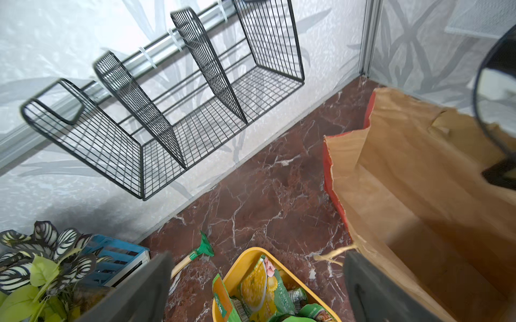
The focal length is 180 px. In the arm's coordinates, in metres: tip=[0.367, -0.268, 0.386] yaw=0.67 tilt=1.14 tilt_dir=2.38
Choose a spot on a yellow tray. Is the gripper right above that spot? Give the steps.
Yellow tray: at (242, 266)
Spot straight below the gripper: (306, 293)
Error right in the picture: about -0.137 m
Error up in the picture: about 0.051 m
Picture right, in the arm's axes = (cos(yaw), sin(yaw)) = (cos(0.67), sin(0.67)) = (0.784, 0.621)
Picture up, in the arm's axes = (-sin(yaw), cos(yaw)) = (-0.621, 0.784)
Move = error right * picture right + error up * picture up = -0.137 * (0.784, 0.621) + 0.051 * (-0.621, 0.784) = (-0.139, -0.045) m
New position = tip + move = (0.367, -0.268) + (-0.139, -0.045) = (0.228, -0.313) m
Length of the move = sqrt((-0.139)^2 + (-0.045)^2) = 0.146 m
Lined up (within 0.02 m)? 0.146 >= 0.02, so no
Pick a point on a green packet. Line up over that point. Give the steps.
Green packet: at (264, 295)
Spot straight below the gripper: (306, 293)
Error right in the picture: about -0.080 m
Error up in the picture: about -0.001 m
Picture right, in the arm's axes = (cos(yaw), sin(yaw)) = (cos(0.67), sin(0.67)) = (0.784, 0.621)
Picture up, in the arm's axes = (-sin(yaw), cos(yaw)) = (-0.621, 0.784)
Move = error right * picture right + error up * picture up = -0.080 * (0.784, 0.621) + (-0.001) * (-0.621, 0.784) = (-0.062, -0.050) m
New position = tip + move = (0.367, -0.268) + (-0.062, -0.050) = (0.305, -0.318) m
Length of the move = sqrt((-0.062)^2 + (-0.050)^2) = 0.080 m
Lined up to begin with (within 0.02 m)? 0.080 >= 0.02, so no
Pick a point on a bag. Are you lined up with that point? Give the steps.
Bag: at (430, 222)
Spot straight below the gripper: (306, 293)
Error right in the picture: about 0.231 m
Error up in the picture: about 0.092 m
Picture right, in the arm's axes = (cos(yaw), sin(yaw)) = (cos(0.67), sin(0.67)) = (0.784, 0.621)
Picture up, in the arm's axes = (-sin(yaw), cos(yaw)) = (-0.621, 0.784)
Move = error right * picture right + error up * picture up = 0.231 * (0.784, 0.621) + 0.092 * (-0.621, 0.784) = (0.124, 0.216) m
New position = tip + move = (0.367, -0.268) + (0.124, 0.216) = (0.491, -0.052) m
Length of the move = sqrt(0.124^2 + 0.216^2) = 0.249 m
Lined up (within 0.02 m)? 0.249 >= 0.02, so no
